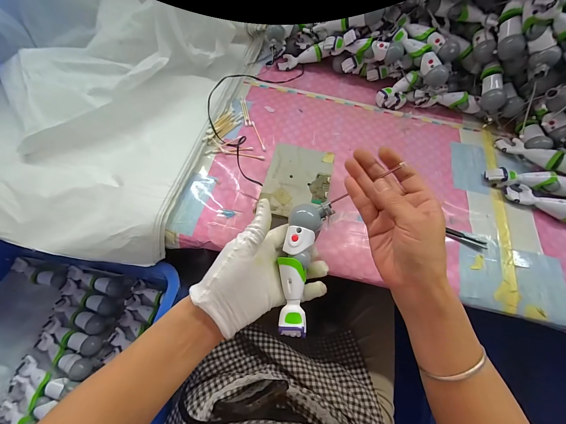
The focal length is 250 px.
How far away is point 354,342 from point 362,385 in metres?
0.079

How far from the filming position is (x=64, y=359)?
48.5 centimetres

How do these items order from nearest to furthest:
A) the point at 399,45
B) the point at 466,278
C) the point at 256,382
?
the point at 466,278
the point at 256,382
the point at 399,45

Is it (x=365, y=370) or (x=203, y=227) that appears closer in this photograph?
(x=203, y=227)

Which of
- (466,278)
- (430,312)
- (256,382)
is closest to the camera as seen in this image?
(430,312)

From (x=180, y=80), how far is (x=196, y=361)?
19.05 inches

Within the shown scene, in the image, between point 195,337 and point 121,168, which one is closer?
point 195,337

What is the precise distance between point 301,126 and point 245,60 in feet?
0.676

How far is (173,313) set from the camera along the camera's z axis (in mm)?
231

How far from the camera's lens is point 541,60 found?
40.0cm

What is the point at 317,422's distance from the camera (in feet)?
1.186

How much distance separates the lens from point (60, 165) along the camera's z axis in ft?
1.376

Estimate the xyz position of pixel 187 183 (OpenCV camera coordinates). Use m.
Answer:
(-0.155, -0.047, 0.410)

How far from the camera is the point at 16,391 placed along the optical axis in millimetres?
481

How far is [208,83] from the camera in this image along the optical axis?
0.503 metres

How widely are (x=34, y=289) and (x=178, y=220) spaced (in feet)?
1.508

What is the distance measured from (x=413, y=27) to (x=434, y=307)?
1.697 feet

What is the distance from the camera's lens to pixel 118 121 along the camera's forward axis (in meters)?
0.432

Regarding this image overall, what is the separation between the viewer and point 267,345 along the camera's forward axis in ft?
1.522

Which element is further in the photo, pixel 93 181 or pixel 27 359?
pixel 27 359

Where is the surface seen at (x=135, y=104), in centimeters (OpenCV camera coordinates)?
(-26.1, -19.1, 44.6)

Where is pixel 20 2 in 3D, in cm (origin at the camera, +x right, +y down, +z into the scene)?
(-49.7, -39.8, 47.8)

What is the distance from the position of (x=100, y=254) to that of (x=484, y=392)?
19.31 inches
